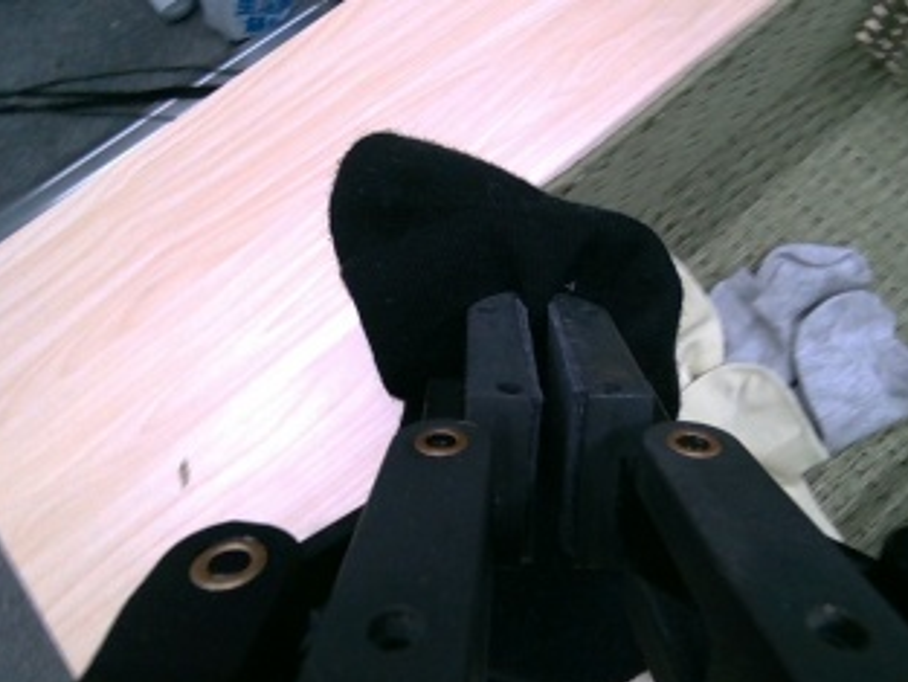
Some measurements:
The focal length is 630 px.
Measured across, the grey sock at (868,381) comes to 64 mm.
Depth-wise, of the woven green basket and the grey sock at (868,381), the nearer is the grey sock.
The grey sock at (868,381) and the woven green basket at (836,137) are 173 mm apart.
